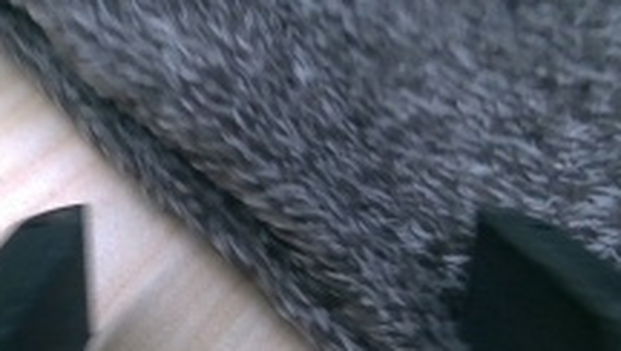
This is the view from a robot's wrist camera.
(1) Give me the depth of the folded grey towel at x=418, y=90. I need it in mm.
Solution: Around 114 mm.
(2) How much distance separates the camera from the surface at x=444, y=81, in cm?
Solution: Around 11.7 cm.
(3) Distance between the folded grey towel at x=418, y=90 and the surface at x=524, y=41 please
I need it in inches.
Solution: Around 1.1 in.
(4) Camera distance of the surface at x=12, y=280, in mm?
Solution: Around 70 mm.
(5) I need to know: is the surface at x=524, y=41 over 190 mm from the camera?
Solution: No.
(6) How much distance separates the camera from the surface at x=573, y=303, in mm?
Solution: Around 74 mm.
